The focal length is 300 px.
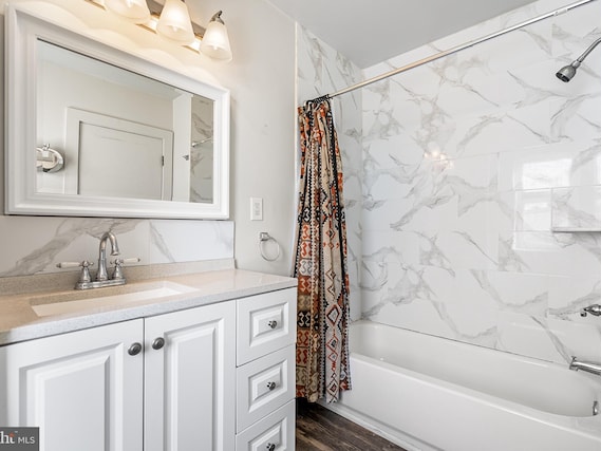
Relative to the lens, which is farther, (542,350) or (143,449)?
(542,350)

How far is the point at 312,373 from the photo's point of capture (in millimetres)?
1760

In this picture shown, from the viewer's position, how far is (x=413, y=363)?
6.92 feet

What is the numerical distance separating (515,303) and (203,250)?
1.85 m

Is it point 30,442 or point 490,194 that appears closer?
point 30,442

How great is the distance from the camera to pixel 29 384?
0.67 m

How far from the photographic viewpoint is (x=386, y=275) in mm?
2347

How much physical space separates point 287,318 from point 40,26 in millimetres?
1387

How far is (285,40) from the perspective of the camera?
6.31 feet

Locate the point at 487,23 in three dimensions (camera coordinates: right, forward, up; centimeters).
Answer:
(122, 193, 132)

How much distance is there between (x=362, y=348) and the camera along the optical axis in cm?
230

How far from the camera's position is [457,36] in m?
2.05

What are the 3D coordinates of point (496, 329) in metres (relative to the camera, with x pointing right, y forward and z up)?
(1.23, 1.85, -0.65)

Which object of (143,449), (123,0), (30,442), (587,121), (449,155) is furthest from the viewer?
(449,155)

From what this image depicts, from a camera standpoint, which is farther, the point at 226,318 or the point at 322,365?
the point at 322,365

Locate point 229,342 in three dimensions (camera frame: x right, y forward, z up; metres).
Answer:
(-0.25, 1.04, -0.41)

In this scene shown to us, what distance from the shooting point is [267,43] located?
5.96ft

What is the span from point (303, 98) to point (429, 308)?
1718mm

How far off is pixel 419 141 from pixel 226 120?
1412 millimetres

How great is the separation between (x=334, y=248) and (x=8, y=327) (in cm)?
146

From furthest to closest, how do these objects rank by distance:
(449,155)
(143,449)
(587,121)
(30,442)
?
(449,155)
(587,121)
(143,449)
(30,442)

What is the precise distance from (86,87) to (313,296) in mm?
1454

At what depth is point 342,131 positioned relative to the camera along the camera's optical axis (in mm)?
2322
